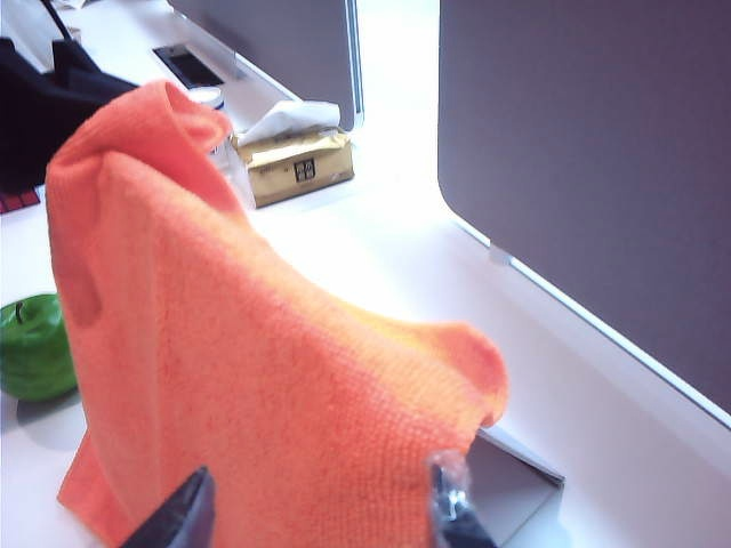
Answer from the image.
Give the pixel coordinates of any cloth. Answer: (262, 377)
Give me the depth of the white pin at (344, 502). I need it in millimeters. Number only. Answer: not in this picture
